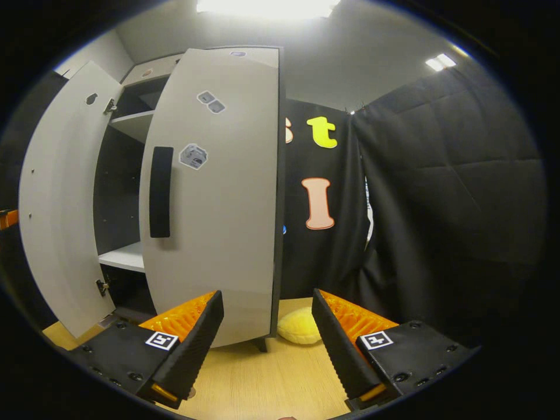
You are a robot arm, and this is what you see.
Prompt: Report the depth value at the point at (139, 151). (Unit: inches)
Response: 11.2

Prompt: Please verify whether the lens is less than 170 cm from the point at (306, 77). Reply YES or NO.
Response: YES

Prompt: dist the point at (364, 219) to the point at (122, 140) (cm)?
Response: 70.1

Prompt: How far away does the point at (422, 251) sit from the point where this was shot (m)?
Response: 0.373

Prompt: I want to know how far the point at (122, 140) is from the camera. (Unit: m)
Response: 0.226

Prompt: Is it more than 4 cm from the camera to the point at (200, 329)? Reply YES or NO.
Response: YES

